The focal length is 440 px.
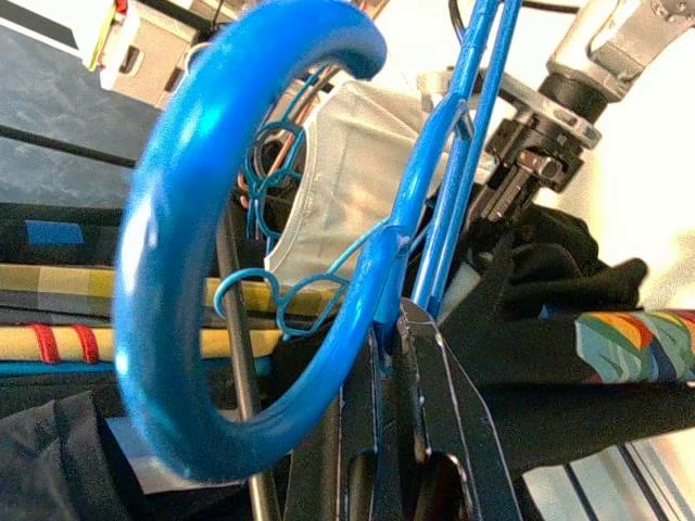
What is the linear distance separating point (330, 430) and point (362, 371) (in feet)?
0.040

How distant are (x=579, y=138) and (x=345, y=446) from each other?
0.265 metres

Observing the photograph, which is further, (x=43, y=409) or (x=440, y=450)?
(x=43, y=409)

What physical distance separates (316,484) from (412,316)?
0.035 metres

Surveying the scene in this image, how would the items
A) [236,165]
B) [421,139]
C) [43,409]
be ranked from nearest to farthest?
[236,165], [421,139], [43,409]

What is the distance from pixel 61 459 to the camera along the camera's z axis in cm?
24.1

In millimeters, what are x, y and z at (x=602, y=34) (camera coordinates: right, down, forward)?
(143, -126, 249)

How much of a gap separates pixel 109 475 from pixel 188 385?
243 mm

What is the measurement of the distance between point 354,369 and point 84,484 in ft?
0.799

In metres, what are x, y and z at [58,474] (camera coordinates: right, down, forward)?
(-0.157, 0.117, 0.238)

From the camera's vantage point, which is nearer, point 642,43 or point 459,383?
point 459,383

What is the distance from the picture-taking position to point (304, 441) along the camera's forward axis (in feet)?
0.216

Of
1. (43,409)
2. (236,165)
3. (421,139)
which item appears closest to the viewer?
(236,165)

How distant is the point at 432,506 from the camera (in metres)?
0.063

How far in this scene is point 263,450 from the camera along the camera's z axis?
6.1 centimetres

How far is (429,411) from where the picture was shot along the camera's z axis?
0.067 meters

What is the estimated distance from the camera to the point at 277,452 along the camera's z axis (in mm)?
62

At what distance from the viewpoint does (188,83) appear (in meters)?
0.056

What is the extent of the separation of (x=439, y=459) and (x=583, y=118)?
267mm

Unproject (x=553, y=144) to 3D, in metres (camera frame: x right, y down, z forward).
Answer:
(0.124, -0.069, 0.268)

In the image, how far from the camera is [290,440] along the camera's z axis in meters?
0.063

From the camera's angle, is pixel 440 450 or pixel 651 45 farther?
pixel 651 45

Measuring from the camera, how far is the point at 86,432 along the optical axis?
247 millimetres
